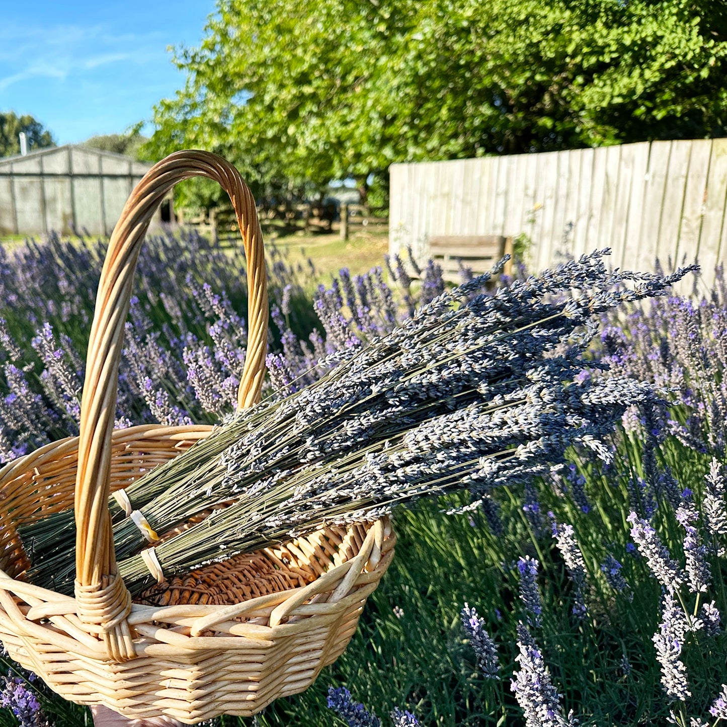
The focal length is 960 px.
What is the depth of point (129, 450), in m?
0.796
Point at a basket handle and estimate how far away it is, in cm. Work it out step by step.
Pixel: (103, 380)
Endpoints: (89, 630), (201, 154)
Size in pixels = √((201 - 89)² + (630 - 154)²) = 489 px
Physical size ≈ 28.4 cm
Distance = focal length · physical size / size in pixels = 960 · 28.4 / 489 = 55.8 cm
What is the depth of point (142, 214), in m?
0.574
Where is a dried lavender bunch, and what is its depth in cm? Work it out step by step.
Pixel: (400, 422)
Endpoints: (34, 579), (679, 274)
Size in pixels = √((679 - 34)² + (579 - 274)²) = 713 px
Physical size ≈ 45.0 cm
Distance = focal length · physical size / size in pixels = 960 · 45.0 / 713 = 60.6 cm
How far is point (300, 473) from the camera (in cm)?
62.2
